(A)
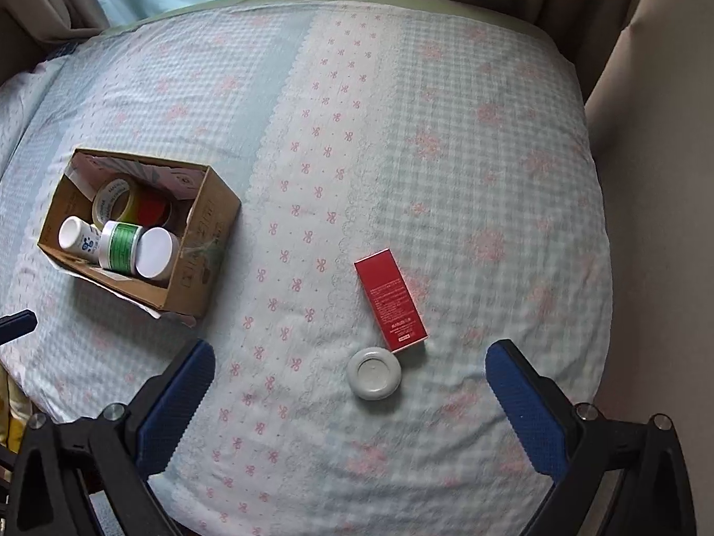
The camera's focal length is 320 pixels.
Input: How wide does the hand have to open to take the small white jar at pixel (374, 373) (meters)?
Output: 0.055 meters
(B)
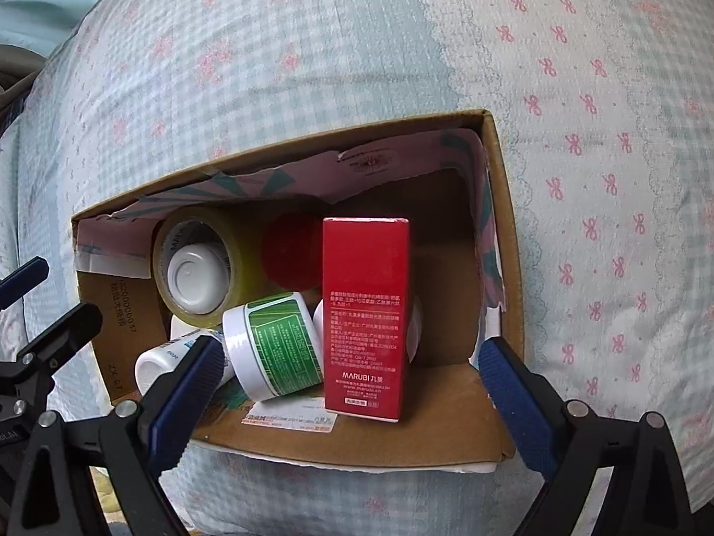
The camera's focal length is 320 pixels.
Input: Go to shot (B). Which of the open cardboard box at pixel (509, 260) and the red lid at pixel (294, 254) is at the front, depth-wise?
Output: The open cardboard box
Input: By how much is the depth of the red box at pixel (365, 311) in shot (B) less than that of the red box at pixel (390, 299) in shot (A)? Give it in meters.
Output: 0.178 meters
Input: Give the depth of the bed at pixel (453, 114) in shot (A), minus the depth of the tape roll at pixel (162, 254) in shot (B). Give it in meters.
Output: 0.186 meters
